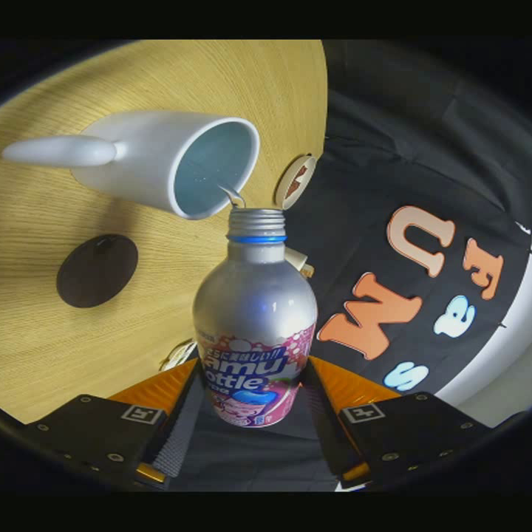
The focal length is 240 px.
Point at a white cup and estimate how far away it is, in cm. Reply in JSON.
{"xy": [167, 159], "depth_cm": 8.3}
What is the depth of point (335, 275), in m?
0.676
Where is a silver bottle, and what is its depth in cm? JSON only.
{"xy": [256, 325], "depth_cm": 9.9}
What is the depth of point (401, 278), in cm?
62.8
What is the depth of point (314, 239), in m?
0.672
